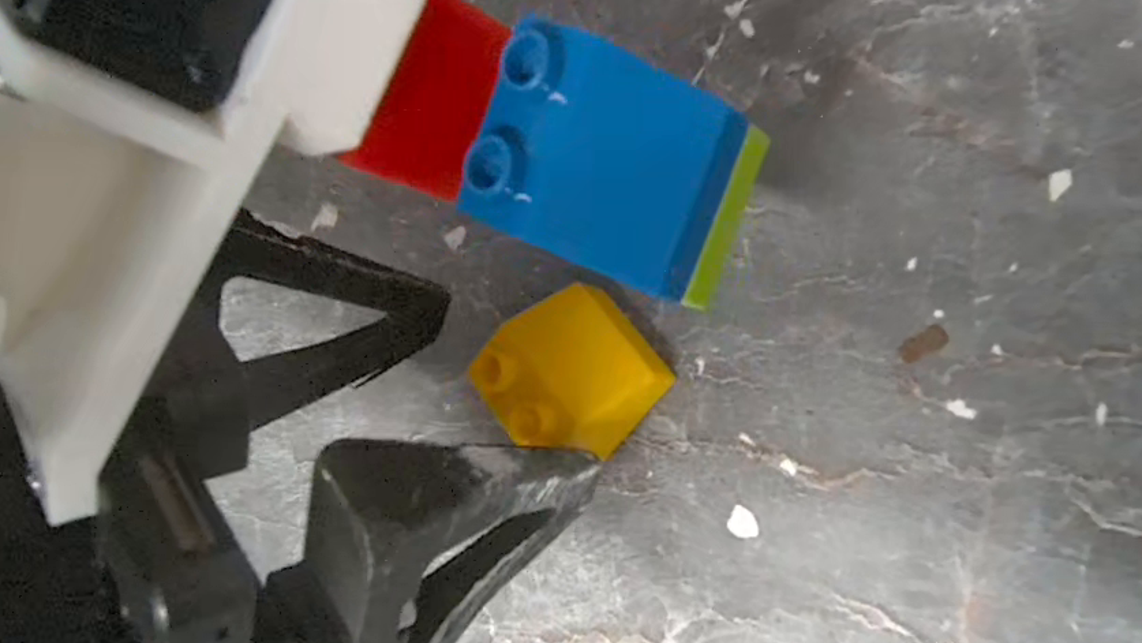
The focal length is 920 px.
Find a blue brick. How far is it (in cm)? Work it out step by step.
Location: (602, 160)
Edge pixels: (488, 111), (719, 205)
Size in the image = sqrt((719 - 488)**2 + (205 - 111)**2) = 249 px
Real size ~ 4.3 cm
Depth = focal length * real size / size in the image = 920 * 4.3 / 249 = 15.9 cm
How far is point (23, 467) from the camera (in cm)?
15.2
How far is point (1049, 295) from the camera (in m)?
0.193
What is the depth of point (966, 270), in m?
0.201
